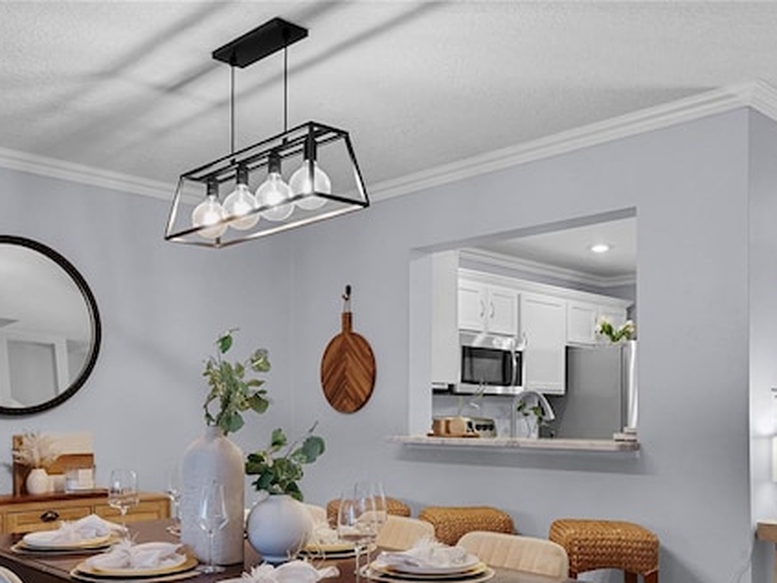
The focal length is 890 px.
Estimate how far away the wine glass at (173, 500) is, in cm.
259.0
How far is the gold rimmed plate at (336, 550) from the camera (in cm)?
264.3
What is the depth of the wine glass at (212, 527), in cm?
240.0
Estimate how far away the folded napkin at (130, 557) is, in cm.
238.1
